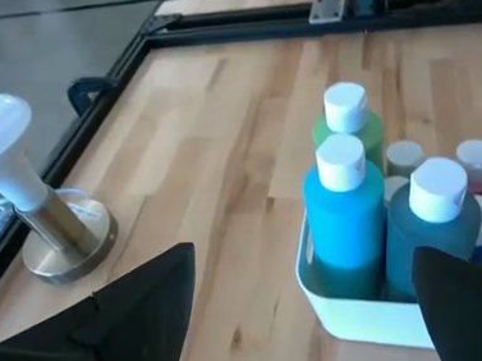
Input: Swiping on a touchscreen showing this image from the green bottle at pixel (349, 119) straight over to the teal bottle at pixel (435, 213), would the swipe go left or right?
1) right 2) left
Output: 1
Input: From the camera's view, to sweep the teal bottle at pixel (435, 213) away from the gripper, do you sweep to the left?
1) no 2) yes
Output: 1
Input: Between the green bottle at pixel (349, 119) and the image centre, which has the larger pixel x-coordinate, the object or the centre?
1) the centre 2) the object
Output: 2
